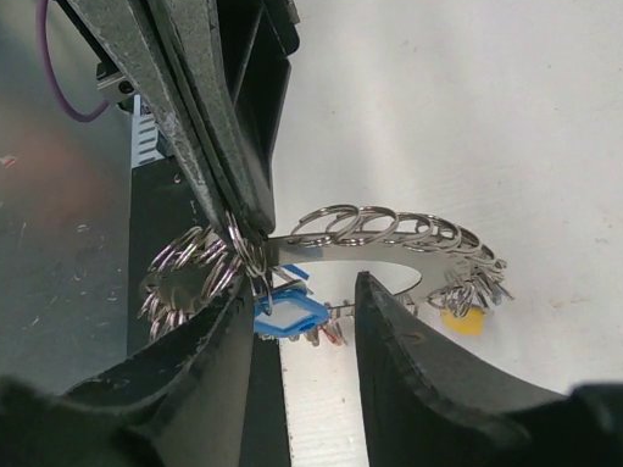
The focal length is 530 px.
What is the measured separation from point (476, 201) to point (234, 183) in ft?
0.880

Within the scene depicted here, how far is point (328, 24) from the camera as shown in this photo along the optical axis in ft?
1.547

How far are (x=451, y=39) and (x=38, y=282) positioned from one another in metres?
0.415

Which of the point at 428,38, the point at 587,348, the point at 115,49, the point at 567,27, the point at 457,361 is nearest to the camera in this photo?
the point at 457,361

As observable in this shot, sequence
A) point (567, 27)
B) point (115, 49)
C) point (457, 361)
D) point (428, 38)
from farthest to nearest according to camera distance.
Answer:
1. point (428, 38)
2. point (567, 27)
3. point (115, 49)
4. point (457, 361)

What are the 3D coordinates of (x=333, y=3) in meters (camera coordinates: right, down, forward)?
(0.020, -0.212, 0.479)

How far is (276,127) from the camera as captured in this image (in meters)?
0.177

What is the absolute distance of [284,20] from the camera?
0.191m

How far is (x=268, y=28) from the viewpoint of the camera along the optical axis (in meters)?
0.186

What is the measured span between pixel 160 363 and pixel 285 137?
1.225 feet

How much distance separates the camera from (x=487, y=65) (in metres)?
0.408

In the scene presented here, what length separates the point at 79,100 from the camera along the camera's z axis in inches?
21.19

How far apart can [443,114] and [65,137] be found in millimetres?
370

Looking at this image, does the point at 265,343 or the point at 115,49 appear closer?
the point at 115,49

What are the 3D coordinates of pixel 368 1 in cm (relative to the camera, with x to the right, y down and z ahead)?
(5.1, -20.8, 46.7)

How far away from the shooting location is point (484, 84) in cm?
40.4

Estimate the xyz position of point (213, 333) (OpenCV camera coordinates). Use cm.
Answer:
(-1.8, 1.9, 9.9)

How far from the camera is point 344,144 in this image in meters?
0.423

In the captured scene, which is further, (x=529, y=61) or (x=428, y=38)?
(x=428, y=38)

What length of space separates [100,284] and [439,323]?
0.927ft

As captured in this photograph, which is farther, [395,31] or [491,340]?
[395,31]

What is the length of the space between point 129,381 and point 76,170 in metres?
0.481

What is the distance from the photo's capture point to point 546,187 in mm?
363
